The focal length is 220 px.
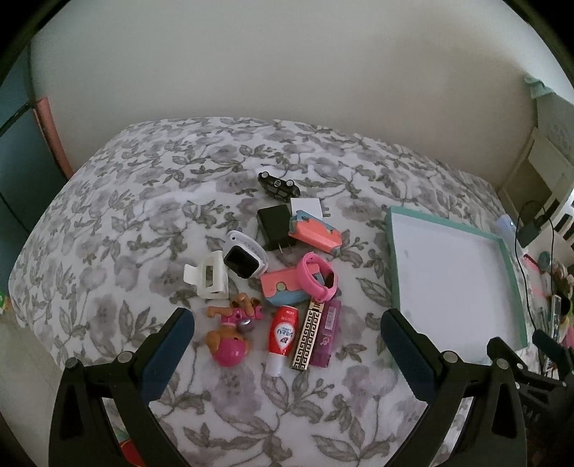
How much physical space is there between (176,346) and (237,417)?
0.508ft

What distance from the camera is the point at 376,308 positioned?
0.813ft

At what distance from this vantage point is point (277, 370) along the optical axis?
0.196 m

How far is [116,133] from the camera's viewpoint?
2.059 ft

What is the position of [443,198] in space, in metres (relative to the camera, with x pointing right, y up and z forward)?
(0.327, 0.101, 0.366)

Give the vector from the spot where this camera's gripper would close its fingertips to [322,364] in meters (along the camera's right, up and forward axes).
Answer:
(0.037, -0.085, 0.072)

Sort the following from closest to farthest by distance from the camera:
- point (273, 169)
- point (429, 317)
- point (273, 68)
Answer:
point (429, 317) < point (273, 169) < point (273, 68)

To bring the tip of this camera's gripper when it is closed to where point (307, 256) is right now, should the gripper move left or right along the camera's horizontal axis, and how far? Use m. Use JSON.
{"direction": "right", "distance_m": 0.025}

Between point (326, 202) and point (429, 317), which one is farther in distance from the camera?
point (326, 202)

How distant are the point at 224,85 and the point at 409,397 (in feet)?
2.500

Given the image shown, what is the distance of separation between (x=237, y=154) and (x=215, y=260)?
269 millimetres

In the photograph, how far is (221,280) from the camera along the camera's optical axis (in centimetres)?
23.0

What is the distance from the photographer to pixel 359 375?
202 millimetres

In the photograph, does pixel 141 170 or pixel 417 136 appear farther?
pixel 417 136

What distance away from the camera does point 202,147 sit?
43.6 cm

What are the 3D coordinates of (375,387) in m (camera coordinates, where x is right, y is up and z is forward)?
(0.098, -0.154, 0.193)

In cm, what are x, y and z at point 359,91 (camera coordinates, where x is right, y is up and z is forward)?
(18.6, 39.3, 43.5)

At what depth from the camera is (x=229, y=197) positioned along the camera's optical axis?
342mm

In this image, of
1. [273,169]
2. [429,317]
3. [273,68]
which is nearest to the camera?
[429,317]

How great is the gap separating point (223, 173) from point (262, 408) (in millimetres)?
369

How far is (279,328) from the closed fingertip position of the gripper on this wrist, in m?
0.096

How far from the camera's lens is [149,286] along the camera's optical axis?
0.814 ft

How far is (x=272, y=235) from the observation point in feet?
0.889

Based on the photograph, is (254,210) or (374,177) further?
(374,177)

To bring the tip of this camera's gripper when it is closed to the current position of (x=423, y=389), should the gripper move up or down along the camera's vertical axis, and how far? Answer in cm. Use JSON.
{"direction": "down", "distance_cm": 2.1}

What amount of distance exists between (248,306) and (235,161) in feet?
0.973

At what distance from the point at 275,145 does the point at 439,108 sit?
458 millimetres
